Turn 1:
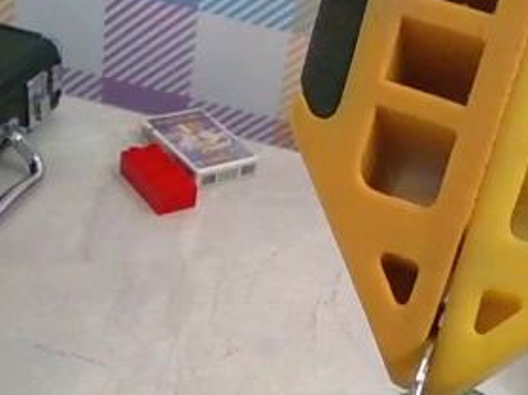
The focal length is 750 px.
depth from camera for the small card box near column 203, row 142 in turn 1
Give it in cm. 60.1 centimeters
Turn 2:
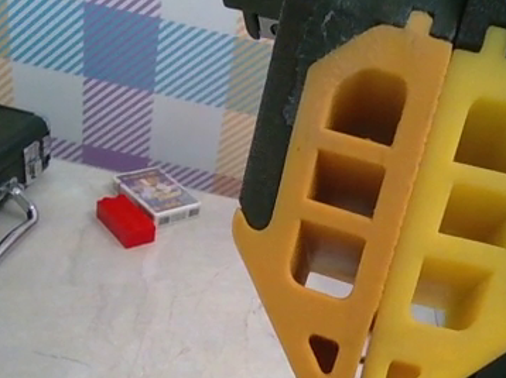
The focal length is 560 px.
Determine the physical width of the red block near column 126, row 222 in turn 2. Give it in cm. 3.9 centimeters
